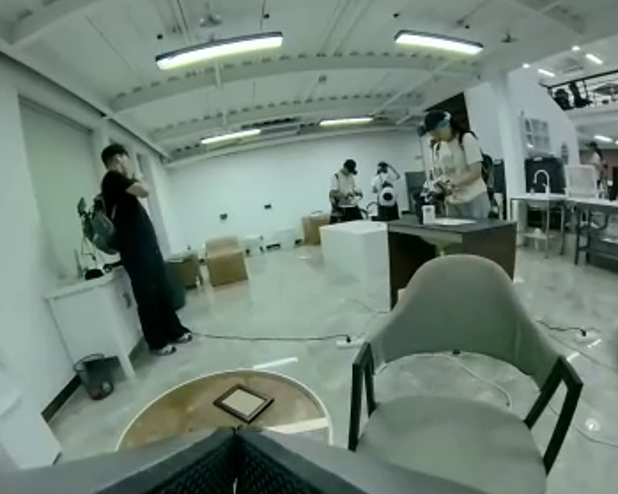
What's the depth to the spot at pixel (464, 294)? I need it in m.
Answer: 0.75 meters.
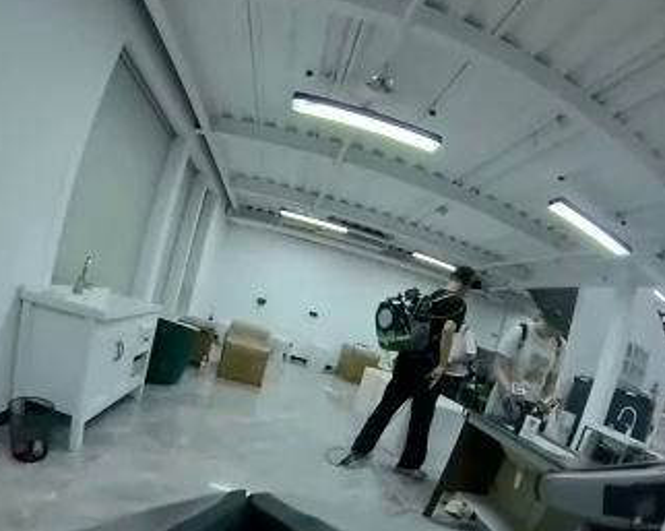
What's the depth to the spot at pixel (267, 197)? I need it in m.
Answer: 4.81 meters.
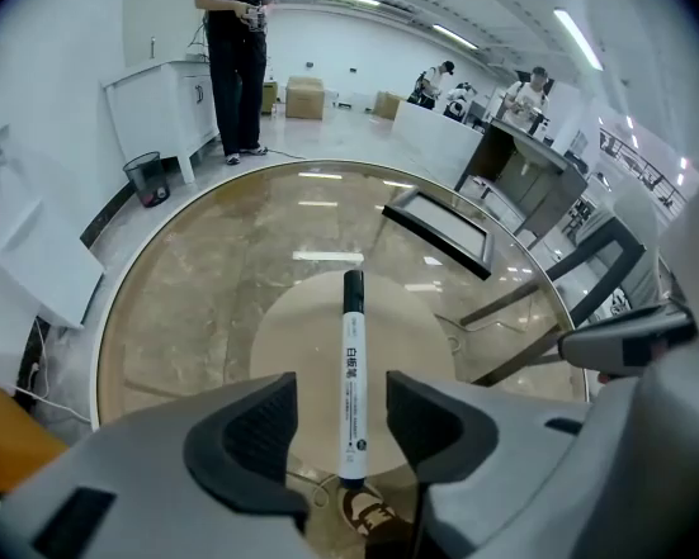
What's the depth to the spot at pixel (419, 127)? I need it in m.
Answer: 2.26 meters.
